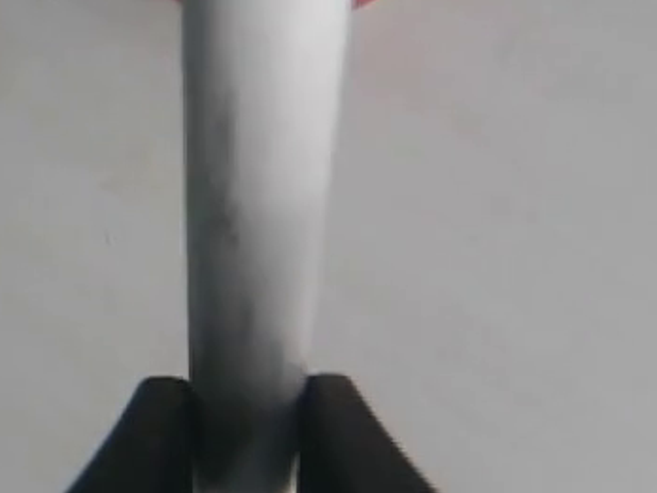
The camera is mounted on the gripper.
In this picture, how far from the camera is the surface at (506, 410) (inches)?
14.5 inches

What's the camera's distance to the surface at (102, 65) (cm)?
35.9 centimeters

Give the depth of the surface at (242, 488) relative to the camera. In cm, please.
11.9 centimeters

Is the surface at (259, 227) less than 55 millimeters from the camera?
no

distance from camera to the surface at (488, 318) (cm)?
36.8 centimeters

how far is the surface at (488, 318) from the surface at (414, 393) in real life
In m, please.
0.040 meters

